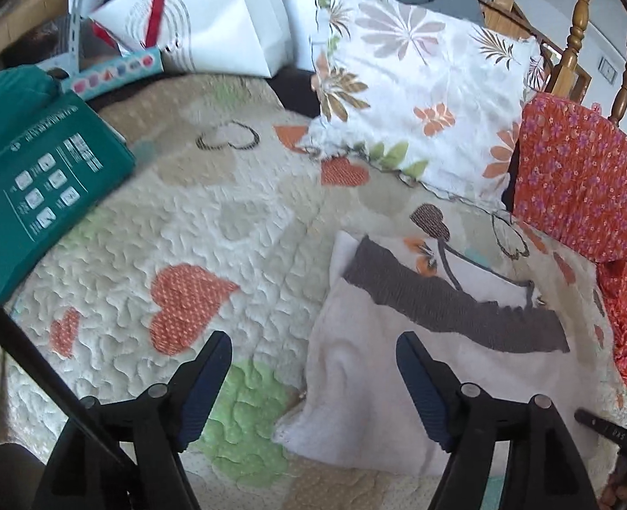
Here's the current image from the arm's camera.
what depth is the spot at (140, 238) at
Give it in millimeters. 246 millimeters
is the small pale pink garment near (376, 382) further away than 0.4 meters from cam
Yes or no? no
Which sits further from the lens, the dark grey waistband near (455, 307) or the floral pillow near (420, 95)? the floral pillow
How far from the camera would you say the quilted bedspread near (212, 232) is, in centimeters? 28.3 centimeters
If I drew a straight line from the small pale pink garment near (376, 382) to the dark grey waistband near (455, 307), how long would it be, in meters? 0.139 meters
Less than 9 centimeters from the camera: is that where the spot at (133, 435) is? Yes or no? yes
